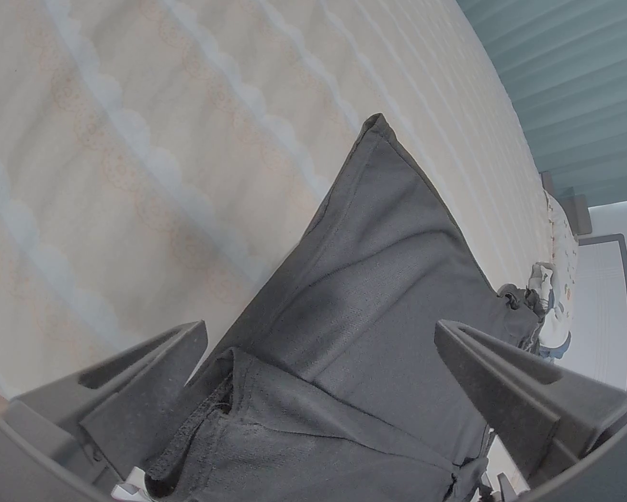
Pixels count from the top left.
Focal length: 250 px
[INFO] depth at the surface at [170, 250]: 12.1 cm
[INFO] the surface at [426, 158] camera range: 27.0 cm
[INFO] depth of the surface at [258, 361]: 14.2 cm
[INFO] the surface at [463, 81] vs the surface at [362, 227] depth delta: 21.9 cm
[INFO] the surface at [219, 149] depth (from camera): 13.5 cm
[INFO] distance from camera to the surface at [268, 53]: 15.2 cm
